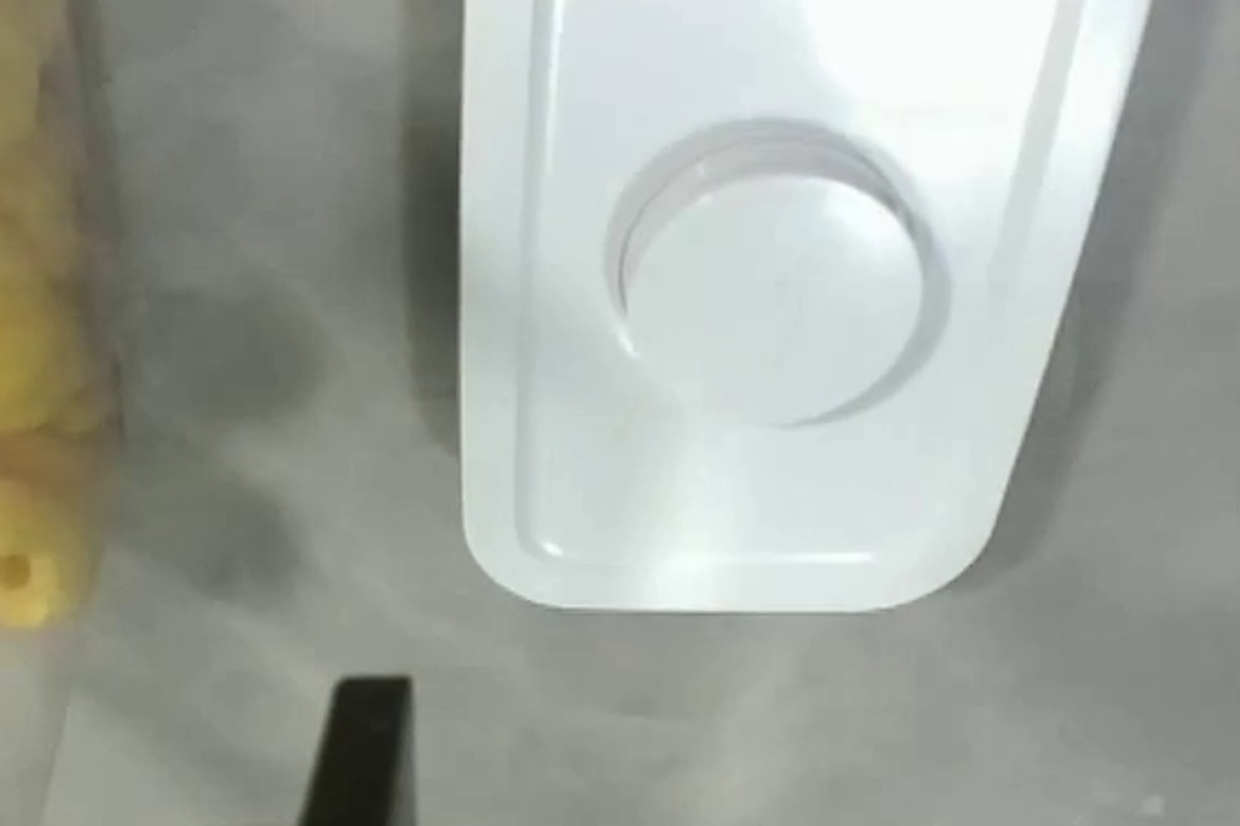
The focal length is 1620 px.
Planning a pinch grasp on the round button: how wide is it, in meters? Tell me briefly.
Just about 0.050 m.
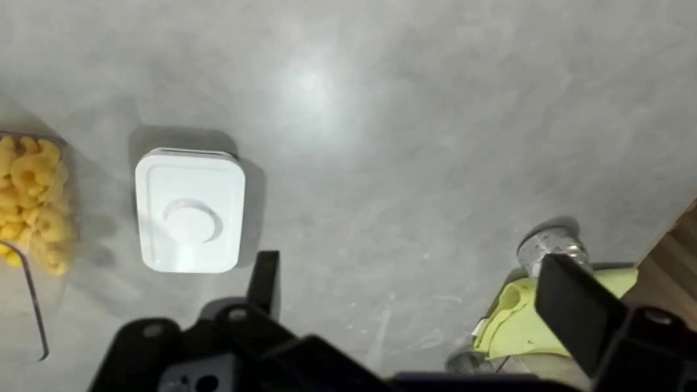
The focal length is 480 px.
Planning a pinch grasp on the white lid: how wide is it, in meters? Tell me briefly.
Just about 0.105 m.
